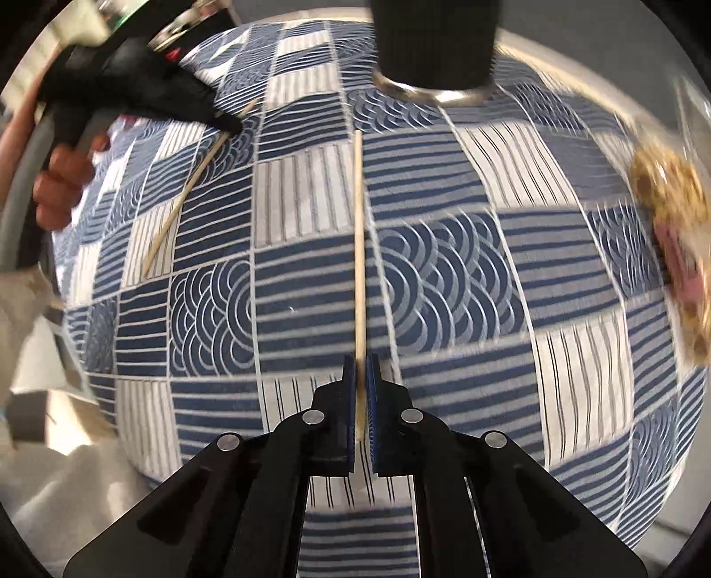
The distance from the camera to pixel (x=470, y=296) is 12.4 centimeters.
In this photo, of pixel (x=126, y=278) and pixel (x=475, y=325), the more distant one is pixel (x=126, y=278).
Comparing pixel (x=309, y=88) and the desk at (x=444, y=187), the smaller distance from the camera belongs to the desk at (x=444, y=187).
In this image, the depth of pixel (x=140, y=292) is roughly 16.0 centimeters.
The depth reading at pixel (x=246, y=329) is 13.8 centimeters.
